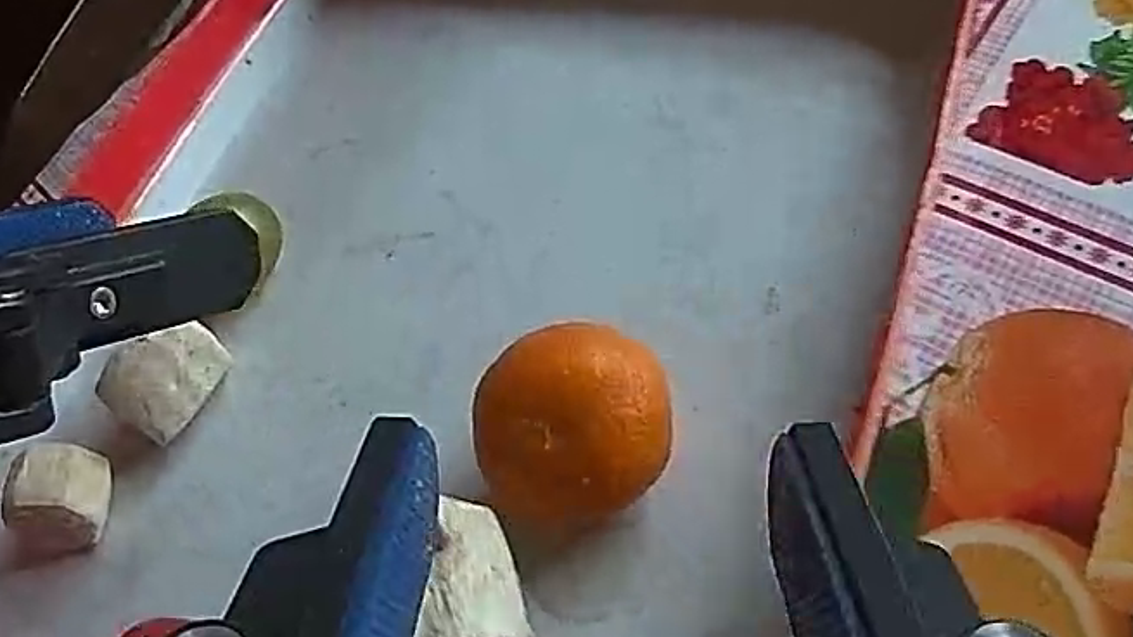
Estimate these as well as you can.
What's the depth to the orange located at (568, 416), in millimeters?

173 millimeters

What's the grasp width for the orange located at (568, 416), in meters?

0.035 meters

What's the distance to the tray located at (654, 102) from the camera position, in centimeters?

25.3 centimeters

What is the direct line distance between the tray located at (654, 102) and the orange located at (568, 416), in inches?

4.0 inches

